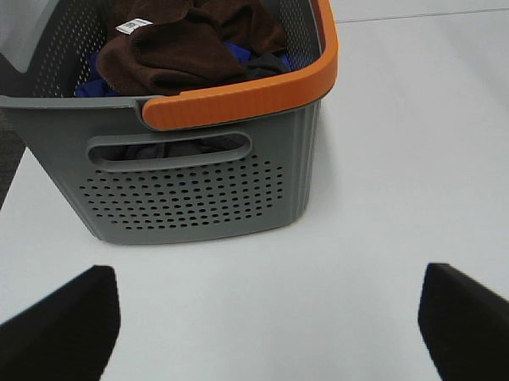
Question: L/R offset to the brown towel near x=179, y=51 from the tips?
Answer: left: 8.5 cm

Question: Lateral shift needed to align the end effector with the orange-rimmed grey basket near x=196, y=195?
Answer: left: 6.0 cm

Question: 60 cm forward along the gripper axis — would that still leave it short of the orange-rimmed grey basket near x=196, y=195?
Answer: no

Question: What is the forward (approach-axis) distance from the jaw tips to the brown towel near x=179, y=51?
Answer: 33.8 cm

